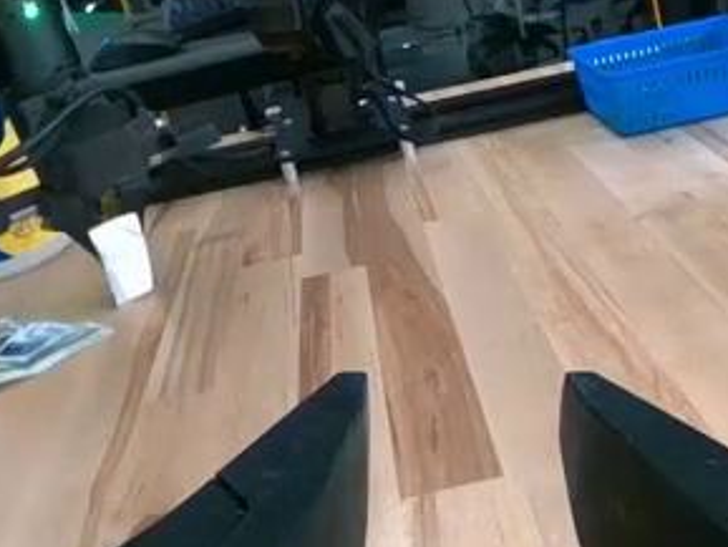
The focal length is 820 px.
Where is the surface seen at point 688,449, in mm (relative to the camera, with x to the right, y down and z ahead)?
(32, 17, 79)

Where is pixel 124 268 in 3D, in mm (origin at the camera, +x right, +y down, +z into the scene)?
(-163, -4, 566)

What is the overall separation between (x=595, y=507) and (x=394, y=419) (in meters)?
0.30

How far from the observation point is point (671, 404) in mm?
353

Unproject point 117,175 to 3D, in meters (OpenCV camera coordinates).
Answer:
(-0.153, -0.061, 0.515)

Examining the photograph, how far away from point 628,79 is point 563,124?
96 millimetres

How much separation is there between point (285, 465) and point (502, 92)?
747 mm

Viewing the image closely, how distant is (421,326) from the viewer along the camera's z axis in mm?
460

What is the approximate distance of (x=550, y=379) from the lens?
0.39 metres

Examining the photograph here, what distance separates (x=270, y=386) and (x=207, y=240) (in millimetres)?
236

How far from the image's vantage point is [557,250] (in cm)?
50.8

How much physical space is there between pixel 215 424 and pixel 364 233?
22.1 cm

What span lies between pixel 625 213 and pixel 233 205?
13.10 inches

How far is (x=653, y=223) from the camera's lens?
1.678ft

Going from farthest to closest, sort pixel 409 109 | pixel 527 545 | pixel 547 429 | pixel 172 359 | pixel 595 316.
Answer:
pixel 409 109
pixel 172 359
pixel 595 316
pixel 547 429
pixel 527 545

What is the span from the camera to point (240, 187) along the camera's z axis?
744 millimetres

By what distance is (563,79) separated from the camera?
30.61 inches

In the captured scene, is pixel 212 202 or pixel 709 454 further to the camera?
pixel 212 202

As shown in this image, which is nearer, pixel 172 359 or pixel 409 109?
pixel 172 359

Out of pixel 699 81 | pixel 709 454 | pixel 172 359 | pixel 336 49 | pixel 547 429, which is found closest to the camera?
pixel 709 454

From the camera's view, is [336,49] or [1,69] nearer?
[1,69]

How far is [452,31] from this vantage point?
274.4 cm

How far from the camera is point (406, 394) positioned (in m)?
0.40
